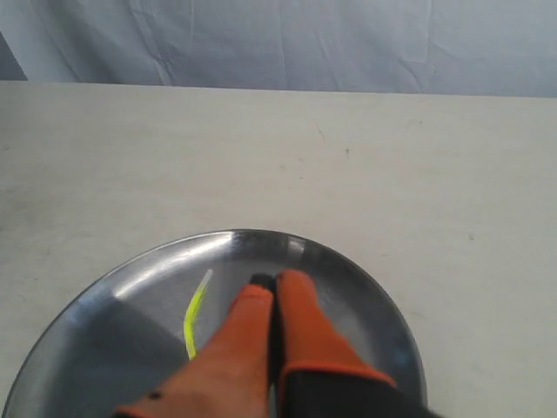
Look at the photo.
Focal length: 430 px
* **the plate at column 131, row 271 range from camera:** 35.9 centimetres
* **shallower of the spot at column 475, row 284 and the spot at column 242, row 321:** the spot at column 242, row 321
* **distance camera to the spot at column 405, row 147:** 50.8 centimetres
* **nearer item, the spot at column 452, row 214 vs the spot at column 191, row 76:** the spot at column 452, row 214
* **camera distance difference the spot at column 47, row 92 vs the spot at column 383, row 266:** 40.7 centimetres
* **dist the plate at column 131, row 271 to the spot at column 383, row 266:** 21.0 centimetres
* **distance between the spot at column 242, row 321 and the spot at column 405, row 147:** 45.6 centimetres
